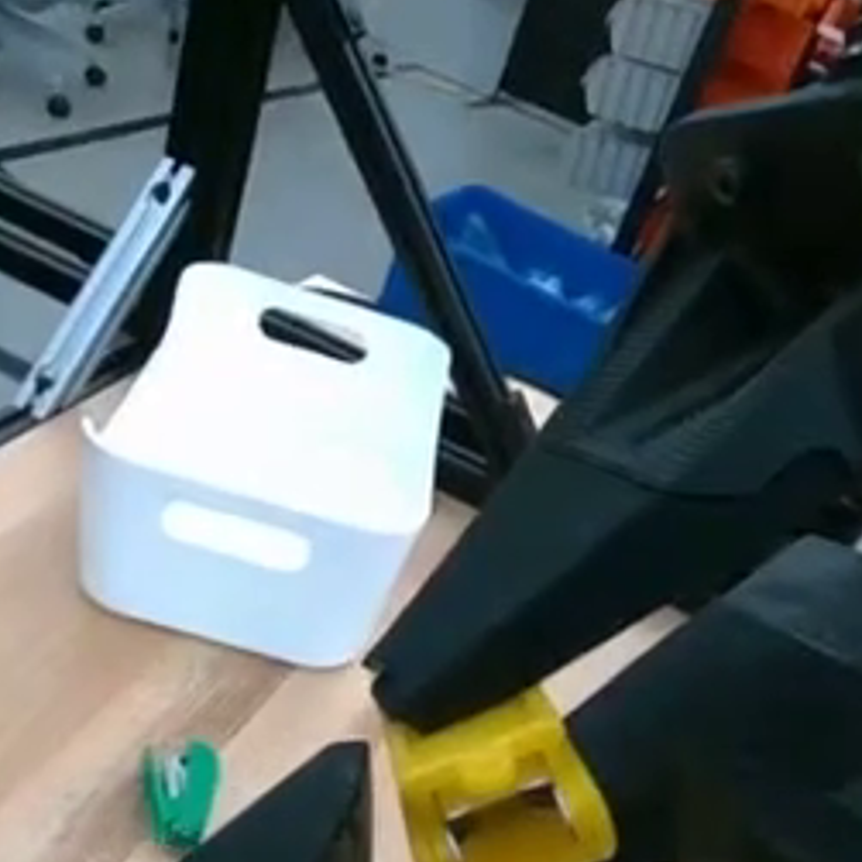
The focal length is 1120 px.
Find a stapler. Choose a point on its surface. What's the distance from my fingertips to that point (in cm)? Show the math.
Where the fingertips would meet: at (518, 781), depth ≈ 10.9 cm
Stapler: at (499, 801), depth ≈ 10.2 cm
Forward = object depth − fingertip depth = 10.2 − 10.9 = -0.7 cm
Right of the fingertips ≈ -0.2 cm
Down from the fingertips ≈ 0.1 cm
Straight-line distance = √(forward² + right² + down²) = √((-0.7)² + (-0.2)² + 0.1²) = 0.7 cm
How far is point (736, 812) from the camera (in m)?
0.087
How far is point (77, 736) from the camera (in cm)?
40.5
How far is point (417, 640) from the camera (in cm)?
11.0
